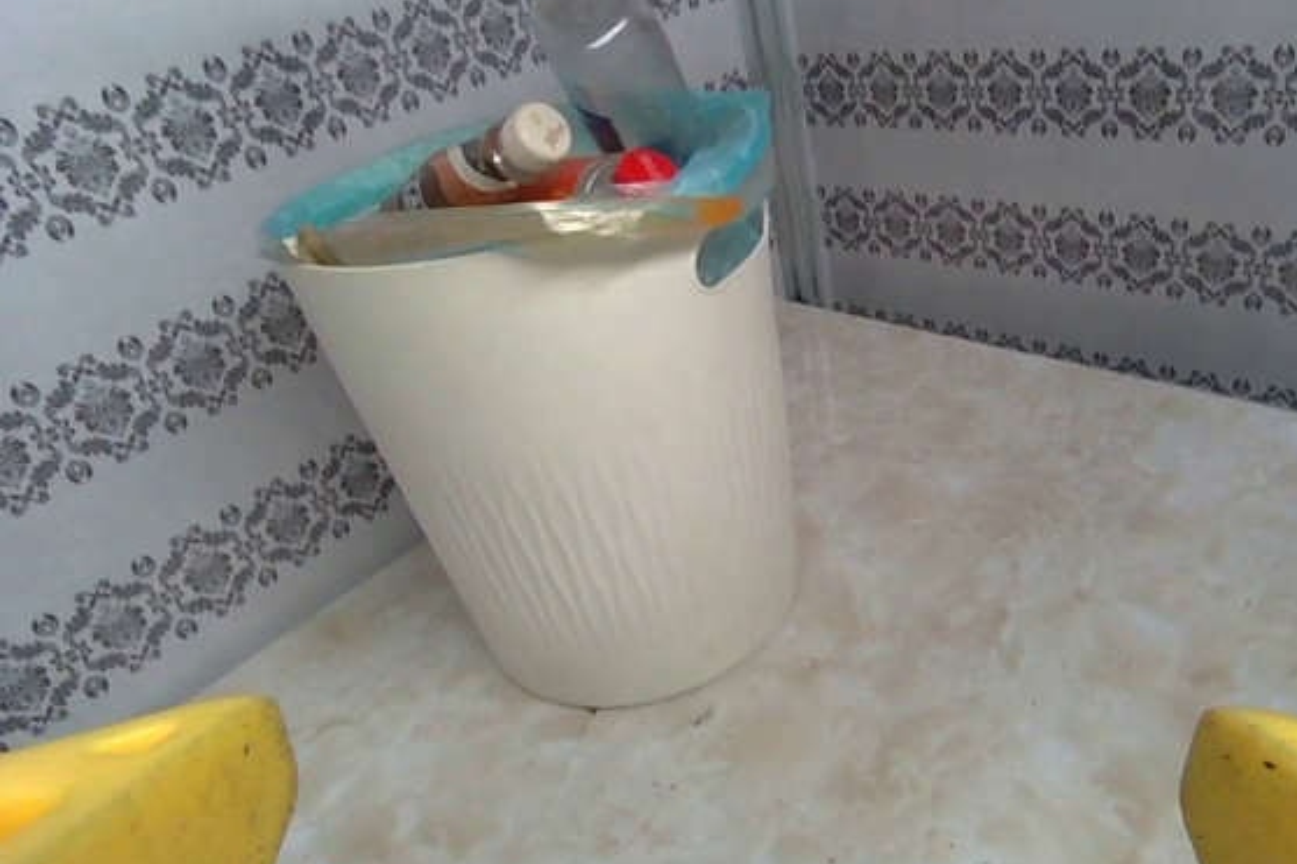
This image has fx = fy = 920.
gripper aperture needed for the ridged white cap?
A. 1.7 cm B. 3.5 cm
B
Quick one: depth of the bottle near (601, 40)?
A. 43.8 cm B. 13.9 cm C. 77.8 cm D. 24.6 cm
A
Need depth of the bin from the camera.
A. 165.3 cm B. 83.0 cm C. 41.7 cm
C
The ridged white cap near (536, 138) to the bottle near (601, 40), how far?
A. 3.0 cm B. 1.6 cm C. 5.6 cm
C
